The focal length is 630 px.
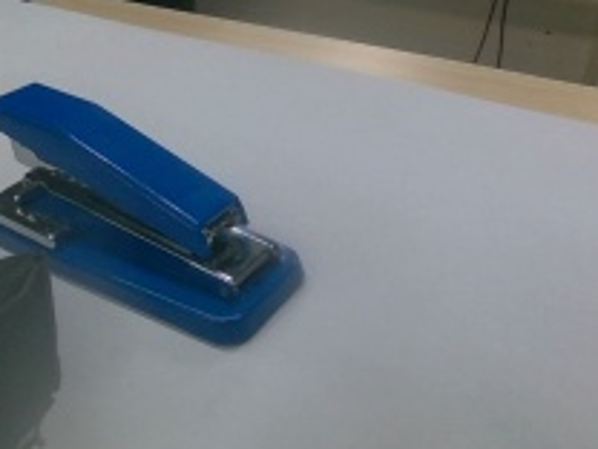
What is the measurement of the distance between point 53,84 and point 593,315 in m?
0.336

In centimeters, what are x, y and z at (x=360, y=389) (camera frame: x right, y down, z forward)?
(1.9, 5.2, 19.5)

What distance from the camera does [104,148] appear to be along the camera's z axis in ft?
0.738

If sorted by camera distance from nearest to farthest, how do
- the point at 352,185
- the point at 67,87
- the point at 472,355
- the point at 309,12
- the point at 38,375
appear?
the point at 38,375 < the point at 472,355 < the point at 352,185 < the point at 67,87 < the point at 309,12

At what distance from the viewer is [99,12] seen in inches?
22.89

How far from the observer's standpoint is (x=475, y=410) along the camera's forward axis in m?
0.188

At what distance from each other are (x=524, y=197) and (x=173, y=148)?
0.569 ft

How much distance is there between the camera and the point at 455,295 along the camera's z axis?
23.0 cm

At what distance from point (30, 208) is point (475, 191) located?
19.2 centimetres

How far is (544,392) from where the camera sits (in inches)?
7.59

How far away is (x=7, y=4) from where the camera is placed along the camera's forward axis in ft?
1.769

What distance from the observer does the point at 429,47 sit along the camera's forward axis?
1470mm

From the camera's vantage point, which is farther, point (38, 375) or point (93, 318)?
point (93, 318)

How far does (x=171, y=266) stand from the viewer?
0.222m

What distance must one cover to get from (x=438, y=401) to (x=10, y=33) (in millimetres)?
441

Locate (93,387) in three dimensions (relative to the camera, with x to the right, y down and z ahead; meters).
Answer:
(-0.066, 0.052, 0.198)

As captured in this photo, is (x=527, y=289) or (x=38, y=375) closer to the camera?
(x=38, y=375)

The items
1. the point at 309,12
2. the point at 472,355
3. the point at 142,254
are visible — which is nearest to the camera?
the point at 472,355

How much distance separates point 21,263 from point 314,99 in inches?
11.71

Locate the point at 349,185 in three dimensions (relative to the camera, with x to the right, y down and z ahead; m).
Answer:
(0.023, -0.018, 0.292)

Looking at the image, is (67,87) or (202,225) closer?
(202,225)

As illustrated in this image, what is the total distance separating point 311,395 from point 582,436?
79mm

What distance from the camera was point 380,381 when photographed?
0.198 m
